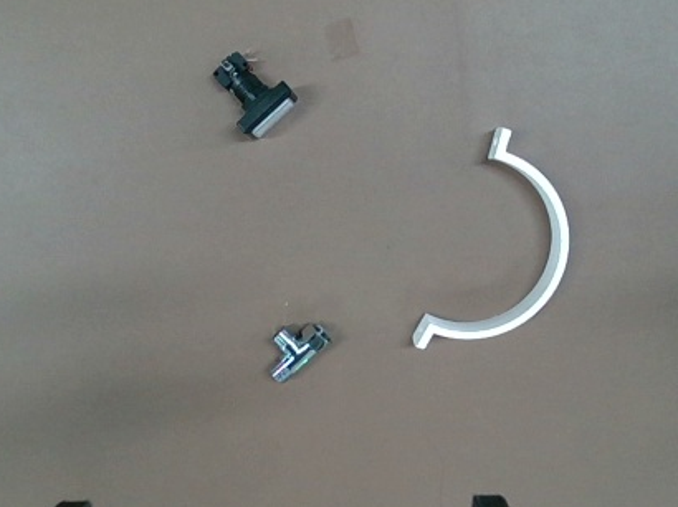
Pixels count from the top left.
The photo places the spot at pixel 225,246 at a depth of 54.6 cm.
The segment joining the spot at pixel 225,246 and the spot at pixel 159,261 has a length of 5.9 cm.
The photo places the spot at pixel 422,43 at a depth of 52.3 cm.
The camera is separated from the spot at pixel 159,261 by 54.7 cm.
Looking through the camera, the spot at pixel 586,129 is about 53.5 cm away.
